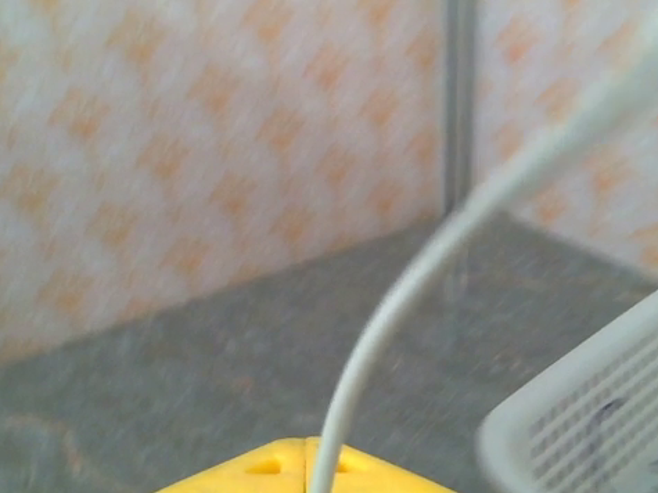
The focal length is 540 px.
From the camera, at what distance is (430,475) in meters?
0.38

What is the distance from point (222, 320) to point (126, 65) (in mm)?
279

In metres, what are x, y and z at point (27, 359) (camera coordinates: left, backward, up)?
(0.311, -0.540, -0.116)

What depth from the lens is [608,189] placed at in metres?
0.60

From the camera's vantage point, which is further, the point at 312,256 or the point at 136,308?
the point at 312,256

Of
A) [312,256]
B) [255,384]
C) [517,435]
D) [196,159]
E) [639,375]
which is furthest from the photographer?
[312,256]

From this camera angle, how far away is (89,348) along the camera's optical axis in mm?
551

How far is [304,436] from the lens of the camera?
0.42 meters

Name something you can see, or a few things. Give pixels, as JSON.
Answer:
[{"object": "white cable", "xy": [371, 349]}]

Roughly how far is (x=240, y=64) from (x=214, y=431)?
38.8 centimetres

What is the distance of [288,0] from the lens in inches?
23.56

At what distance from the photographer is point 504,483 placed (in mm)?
249

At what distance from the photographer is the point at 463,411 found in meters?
0.43

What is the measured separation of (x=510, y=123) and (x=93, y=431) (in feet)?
1.93

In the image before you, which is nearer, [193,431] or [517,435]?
[517,435]

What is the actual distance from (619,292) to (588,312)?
0.05m

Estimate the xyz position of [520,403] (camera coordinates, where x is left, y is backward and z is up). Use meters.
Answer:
(-0.102, -0.290, -0.084)

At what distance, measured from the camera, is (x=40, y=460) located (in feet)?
1.37
